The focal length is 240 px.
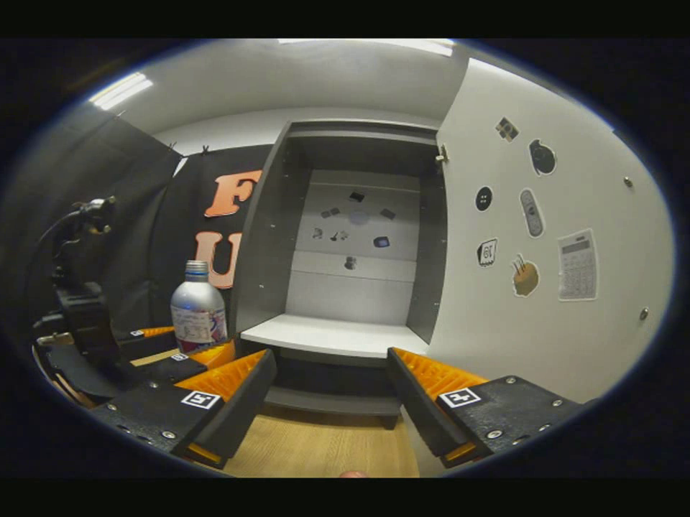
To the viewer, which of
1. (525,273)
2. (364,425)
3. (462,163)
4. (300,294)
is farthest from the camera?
(300,294)

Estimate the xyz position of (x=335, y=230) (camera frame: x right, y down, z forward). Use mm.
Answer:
(-32, -108, 756)

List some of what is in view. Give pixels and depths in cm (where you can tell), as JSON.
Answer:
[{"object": "cabinet", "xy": [335, 237], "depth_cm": 75.2}, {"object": "open door", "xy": [558, 237]}]

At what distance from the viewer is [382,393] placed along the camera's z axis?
590 millimetres

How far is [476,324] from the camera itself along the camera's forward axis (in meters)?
0.249

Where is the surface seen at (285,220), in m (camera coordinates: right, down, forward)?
(-0.162, -0.119, 0.607)

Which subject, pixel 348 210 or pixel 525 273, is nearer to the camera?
pixel 525 273

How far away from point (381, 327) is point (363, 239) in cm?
32.2

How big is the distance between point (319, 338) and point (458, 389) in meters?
0.418

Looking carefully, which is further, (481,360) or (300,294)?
(300,294)

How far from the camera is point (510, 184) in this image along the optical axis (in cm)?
19.7

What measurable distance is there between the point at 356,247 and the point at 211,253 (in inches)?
27.48

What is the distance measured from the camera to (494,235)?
0.239 meters

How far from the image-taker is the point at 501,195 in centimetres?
22.0

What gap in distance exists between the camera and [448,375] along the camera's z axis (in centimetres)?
9.4

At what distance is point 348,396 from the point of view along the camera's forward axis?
0.563 metres

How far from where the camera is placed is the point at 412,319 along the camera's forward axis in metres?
0.641

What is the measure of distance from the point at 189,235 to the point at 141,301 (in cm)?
51.4
